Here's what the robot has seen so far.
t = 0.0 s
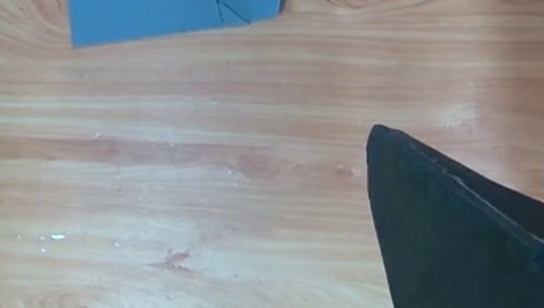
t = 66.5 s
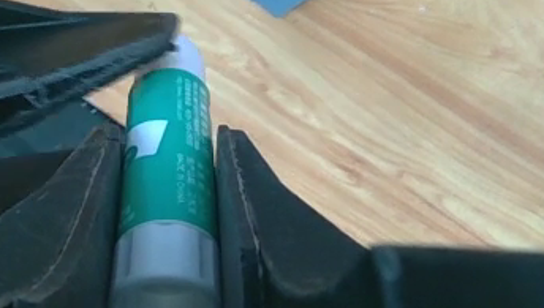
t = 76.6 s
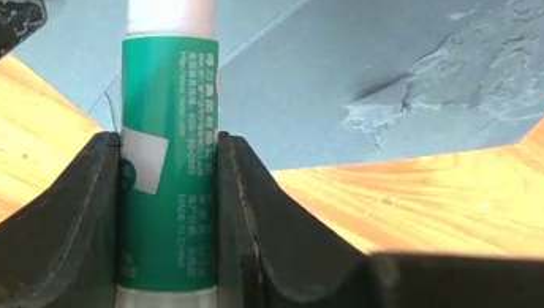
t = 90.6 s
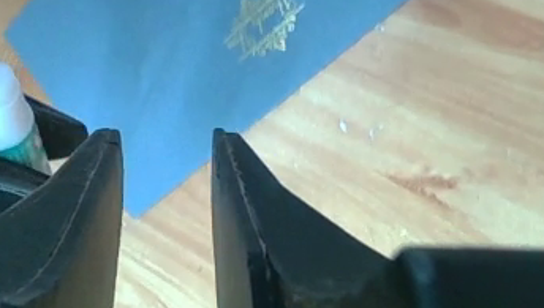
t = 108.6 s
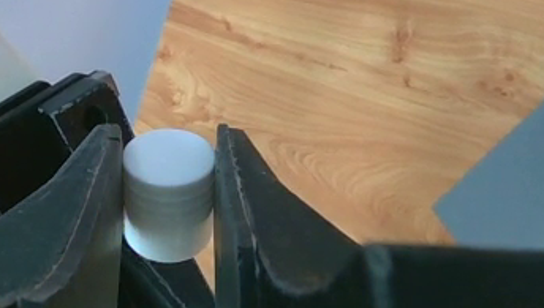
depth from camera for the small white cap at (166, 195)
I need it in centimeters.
That's 13.5 centimeters.
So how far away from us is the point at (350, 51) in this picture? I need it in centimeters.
About 57.0 centimeters from the camera.
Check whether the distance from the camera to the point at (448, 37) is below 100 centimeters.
yep
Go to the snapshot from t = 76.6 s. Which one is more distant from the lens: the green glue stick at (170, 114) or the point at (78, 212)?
The green glue stick at (170, 114) is the farther one.
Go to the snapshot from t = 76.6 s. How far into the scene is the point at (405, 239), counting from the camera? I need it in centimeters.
Estimated at 24.2 centimeters.
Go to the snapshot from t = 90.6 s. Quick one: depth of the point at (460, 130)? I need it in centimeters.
It's about 25.1 centimeters away.
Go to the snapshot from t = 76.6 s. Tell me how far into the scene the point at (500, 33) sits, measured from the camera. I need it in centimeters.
17.2 centimeters from the camera.
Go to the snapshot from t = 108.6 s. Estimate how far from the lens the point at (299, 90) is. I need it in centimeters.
Its depth is about 60.5 centimeters.
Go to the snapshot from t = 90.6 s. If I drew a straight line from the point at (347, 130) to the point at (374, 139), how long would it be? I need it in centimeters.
Somewhere around 1.0 centimeters.
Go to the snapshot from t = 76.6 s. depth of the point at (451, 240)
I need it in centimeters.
I'd estimate 23.8 centimeters.
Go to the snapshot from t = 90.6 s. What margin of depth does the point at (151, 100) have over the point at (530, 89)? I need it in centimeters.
My estimate is 5.3 centimeters.
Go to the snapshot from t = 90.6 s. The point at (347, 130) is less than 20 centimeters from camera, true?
nope
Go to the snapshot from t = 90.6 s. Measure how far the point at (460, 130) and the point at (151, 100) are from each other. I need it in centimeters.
Looks like 12.5 centimeters.
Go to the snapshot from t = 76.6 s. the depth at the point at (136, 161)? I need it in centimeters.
12.6 centimeters from the camera.
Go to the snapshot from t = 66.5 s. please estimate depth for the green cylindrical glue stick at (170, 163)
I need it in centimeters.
Its depth is about 12.8 centimeters.
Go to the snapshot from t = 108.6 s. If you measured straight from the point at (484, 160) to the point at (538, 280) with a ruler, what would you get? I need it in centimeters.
Roughly 45.9 centimeters in a straight line.
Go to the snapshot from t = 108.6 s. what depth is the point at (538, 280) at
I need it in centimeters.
I'd estimate 3.7 centimeters.
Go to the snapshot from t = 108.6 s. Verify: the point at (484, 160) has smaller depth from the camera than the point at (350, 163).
yep
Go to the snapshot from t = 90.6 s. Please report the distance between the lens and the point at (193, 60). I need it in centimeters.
27.8 centimeters, roughly.
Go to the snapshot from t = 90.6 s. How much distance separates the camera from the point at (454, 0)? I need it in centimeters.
23.7 centimeters from the camera.
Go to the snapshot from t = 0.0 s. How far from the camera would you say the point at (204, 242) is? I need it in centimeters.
About 40.3 centimeters.
